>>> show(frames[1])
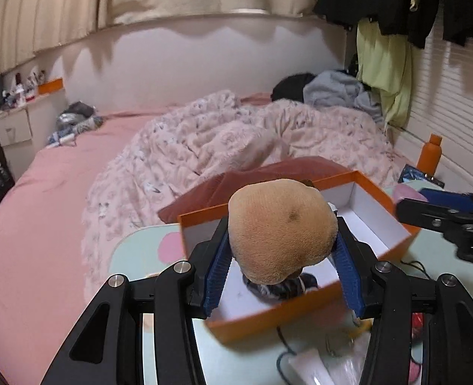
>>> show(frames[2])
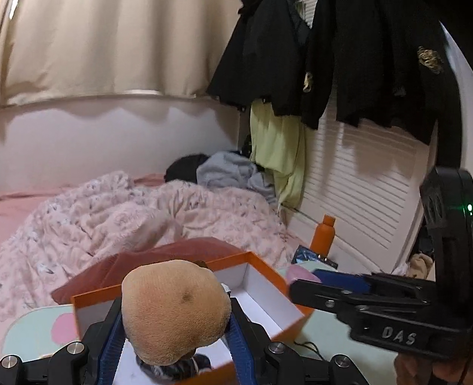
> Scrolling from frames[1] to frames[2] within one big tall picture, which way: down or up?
up
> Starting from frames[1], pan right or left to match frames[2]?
right
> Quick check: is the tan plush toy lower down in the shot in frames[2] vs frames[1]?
yes
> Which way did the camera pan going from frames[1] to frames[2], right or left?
right
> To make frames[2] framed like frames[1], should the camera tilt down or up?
down
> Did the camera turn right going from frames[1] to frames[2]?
yes
